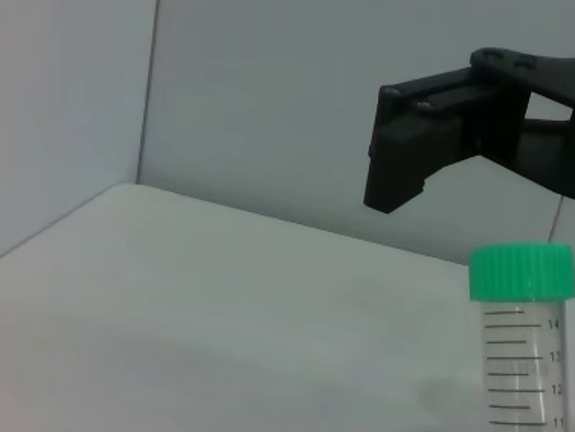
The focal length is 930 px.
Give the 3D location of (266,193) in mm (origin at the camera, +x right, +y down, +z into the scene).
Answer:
(-20, -22, 885)

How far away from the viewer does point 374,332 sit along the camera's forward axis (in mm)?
686

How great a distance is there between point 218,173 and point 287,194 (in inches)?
2.72

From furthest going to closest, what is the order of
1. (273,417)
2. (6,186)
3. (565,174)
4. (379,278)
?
(379,278)
(6,186)
(273,417)
(565,174)

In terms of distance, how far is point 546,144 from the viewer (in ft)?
0.98

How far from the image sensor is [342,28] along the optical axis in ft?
2.69

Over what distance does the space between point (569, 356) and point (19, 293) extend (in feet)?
1.34

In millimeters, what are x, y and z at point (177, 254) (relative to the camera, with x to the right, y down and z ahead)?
(-89, 31, 754)

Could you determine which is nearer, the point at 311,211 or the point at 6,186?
the point at 6,186

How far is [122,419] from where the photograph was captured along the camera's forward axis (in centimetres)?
52.6

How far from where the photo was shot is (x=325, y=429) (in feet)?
1.82

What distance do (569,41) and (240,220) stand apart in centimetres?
32.5

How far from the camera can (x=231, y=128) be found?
0.87 m

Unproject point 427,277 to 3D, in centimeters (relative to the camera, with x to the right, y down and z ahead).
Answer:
(12.2, 5.3, 80.7)

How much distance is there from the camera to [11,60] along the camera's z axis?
0.62 m

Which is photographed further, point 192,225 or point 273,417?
point 192,225

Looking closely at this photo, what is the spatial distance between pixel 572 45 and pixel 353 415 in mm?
394

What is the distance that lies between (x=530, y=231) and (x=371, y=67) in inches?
8.20

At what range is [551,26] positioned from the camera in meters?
0.78

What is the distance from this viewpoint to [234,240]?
803 mm

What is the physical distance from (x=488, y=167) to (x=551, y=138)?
545 millimetres

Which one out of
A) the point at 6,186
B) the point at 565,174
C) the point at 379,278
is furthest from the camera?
the point at 379,278

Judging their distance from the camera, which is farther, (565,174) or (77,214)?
(77,214)
